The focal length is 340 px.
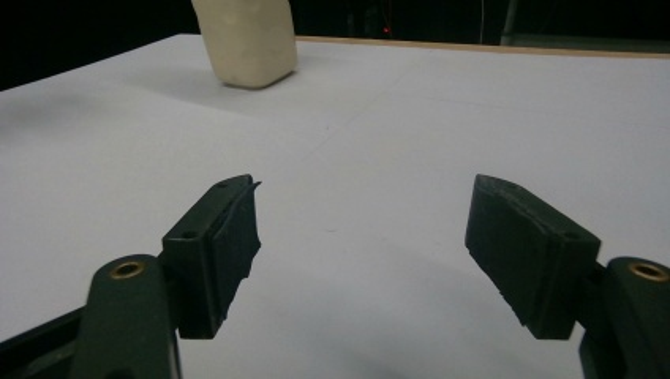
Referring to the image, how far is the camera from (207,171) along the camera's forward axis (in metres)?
0.252

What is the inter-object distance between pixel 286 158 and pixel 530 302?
7.91 inches

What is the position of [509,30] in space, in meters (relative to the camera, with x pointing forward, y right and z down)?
(1.417, 0.733, -0.666)

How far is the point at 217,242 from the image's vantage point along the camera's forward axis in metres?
0.075

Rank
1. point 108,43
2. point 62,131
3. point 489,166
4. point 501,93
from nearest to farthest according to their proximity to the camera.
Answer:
1. point 489,166
2. point 501,93
3. point 62,131
4. point 108,43

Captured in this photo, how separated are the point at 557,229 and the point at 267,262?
0.136 metres

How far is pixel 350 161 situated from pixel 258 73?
0.182 m

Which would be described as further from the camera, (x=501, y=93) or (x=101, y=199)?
(x=501, y=93)

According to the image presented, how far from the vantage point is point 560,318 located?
7.3 centimetres

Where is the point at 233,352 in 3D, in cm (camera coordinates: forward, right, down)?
(14.1, -4.2, 6.7)

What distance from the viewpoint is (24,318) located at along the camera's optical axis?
0.541 feet

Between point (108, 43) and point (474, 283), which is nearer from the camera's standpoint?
point (474, 283)

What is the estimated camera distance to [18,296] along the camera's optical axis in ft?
0.577

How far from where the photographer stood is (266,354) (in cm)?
14.0

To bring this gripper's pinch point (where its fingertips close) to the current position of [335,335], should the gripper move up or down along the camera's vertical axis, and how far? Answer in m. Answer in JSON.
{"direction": "down", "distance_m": 0.053}

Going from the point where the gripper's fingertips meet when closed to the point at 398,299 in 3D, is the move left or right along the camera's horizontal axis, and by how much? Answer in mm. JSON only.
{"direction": "right", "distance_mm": 20}

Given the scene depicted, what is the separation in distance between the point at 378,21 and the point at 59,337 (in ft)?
6.796

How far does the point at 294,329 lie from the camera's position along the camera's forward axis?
14.7 cm

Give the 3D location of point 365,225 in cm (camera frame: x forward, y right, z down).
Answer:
(19.2, 1.8, 1.9)

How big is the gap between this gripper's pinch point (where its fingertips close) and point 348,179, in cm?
11.5

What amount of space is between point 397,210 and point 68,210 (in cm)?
21.9

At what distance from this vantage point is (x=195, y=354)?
142 mm

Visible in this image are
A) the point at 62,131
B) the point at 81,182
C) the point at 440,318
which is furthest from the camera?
the point at 62,131

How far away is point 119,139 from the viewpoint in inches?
12.20

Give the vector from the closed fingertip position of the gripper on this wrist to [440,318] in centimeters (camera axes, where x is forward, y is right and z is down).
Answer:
(3.2, 3.6, 4.6)

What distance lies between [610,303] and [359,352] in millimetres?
96

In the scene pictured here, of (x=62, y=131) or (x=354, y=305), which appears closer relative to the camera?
(x=354, y=305)
